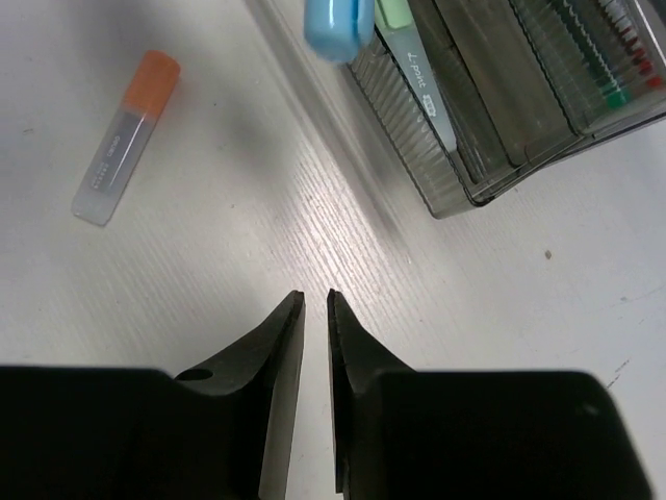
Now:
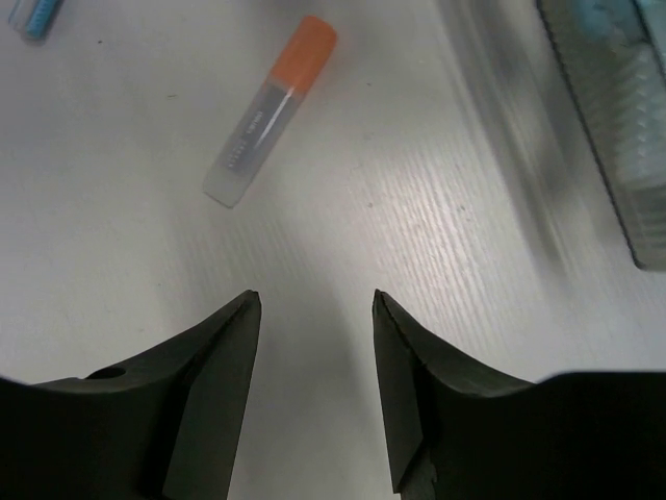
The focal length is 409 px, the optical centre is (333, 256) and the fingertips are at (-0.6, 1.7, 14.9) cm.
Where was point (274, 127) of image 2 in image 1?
[132, 148]
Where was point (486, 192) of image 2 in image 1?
[328, 181]
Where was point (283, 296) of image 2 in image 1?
[166, 297]
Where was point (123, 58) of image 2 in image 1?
out of view
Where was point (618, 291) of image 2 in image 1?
[442, 245]
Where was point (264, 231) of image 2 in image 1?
[139, 243]
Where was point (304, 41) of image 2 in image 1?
[150, 72]
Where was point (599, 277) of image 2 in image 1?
[427, 237]
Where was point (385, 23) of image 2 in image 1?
[221, 52]
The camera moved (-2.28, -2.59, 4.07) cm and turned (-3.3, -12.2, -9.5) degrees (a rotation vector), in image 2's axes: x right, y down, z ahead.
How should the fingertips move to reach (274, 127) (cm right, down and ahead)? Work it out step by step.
Same point in image 1: (132, 148)
Lens distortion: small
With the camera's turn undone = (132, 148) rotated by (3.3, 12.2, 9.5) degrees = (249, 108)
Shift in x = 249 - 274 = -25 px
Pixels from centre = 249 - 333 = -84 px
Depth = (focal length * move right - pixels from centre * move ahead) / shift = (409 * (-2.28) - (-84) * 4.07) / (-25) = (-932.52 - (-341.88)) / (-25) = -590.64 / (-25) = 23.6 cm
Right of the camera = (x - centre x) * depth / focal length = (274 - 333) * 23.6 / 409 = -3.4 cm
Down from the camera = (y - centre y) * depth / focal length = (127 - 256) * 23.6 / 409 = -7.4 cm
Offset = (right, down, depth) - fingertips = (-3.4, -7.4, 23.6) - (-0.6, 1.7, 14.9) = (-2.8, -9.1, 8.7) cm
If I closed now, would that point be between the fingertips? no
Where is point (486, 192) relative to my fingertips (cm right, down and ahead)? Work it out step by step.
Same point in image 1: (328, 181)
Lens distortion: small
With the camera's turn undone = (328, 181) rotated by (3.3, 12.2, 9.5) degrees = (431, 162)
Shift in x = 431 - 486 = -55 px
Pixels from centre = 431 - 333 = 98 px
Depth = (focal length * move right - pixels from centre * move ahead) / shift = (409 * (-2.28) - 98 * 4.07) / (-55) = (-932.52 - 398.86) / (-55) = -1331.38 / (-55) = 24.2 cm
Right of the camera = (x - centre x) * depth / focal length = (486 - 333) * 24.2 / 409 = 9.1 cm
Down from the camera = (y - centre y) * depth / focal length = (192 - 256) * 24.2 / 409 = -3.8 cm
Offset = (right, down, depth) - fingertips = (9.1, -3.8, 24.2) - (-0.6, 1.7, 14.9) = (9.7, -5.5, 9.3) cm
If I closed now, would that point be between the fingertips? no
